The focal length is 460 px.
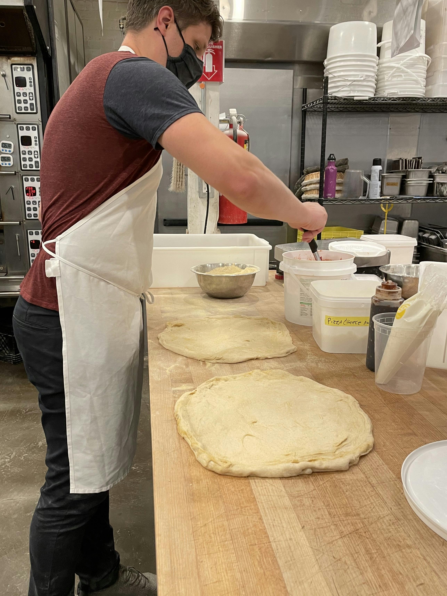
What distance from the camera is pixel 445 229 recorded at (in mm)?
3398

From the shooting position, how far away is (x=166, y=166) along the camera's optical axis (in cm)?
382

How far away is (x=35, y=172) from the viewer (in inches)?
114

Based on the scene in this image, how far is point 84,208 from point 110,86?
0.87 ft

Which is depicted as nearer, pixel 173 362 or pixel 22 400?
pixel 173 362

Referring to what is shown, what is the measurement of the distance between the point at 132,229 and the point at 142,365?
0.38 m

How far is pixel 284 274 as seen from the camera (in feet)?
5.77

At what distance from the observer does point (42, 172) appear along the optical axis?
1.08 meters

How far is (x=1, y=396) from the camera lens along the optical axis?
2817 mm

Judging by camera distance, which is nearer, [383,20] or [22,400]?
[22,400]

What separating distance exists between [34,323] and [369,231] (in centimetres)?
345

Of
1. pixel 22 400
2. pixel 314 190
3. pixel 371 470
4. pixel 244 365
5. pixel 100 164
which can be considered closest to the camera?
pixel 371 470

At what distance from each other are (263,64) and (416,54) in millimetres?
1155

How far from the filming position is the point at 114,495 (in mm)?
1982

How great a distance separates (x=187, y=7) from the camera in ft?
3.68

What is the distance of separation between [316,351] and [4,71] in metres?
2.60

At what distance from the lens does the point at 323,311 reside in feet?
4.08

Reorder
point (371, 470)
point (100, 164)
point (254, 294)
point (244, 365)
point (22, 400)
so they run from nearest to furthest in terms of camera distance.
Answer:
point (371, 470)
point (100, 164)
point (244, 365)
point (254, 294)
point (22, 400)

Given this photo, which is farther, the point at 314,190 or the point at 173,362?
the point at 314,190

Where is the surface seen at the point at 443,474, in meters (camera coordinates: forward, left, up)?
(0.71, -0.33, -0.27)

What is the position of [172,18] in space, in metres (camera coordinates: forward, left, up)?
(1.11, 0.12, 0.67)

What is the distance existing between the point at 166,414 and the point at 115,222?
45cm

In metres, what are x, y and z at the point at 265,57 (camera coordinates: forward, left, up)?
(3.63, -0.32, 1.87)
